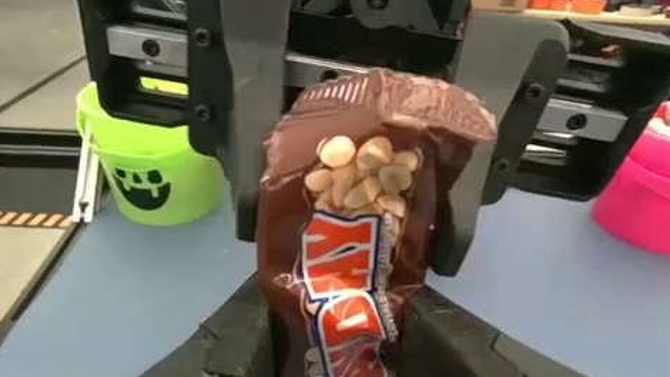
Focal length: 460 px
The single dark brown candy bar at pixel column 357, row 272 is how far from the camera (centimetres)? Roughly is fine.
8 cm
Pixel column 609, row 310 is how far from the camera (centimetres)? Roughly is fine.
40 cm
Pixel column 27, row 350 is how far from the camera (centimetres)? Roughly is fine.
29 cm
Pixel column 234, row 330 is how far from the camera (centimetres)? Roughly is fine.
7 cm
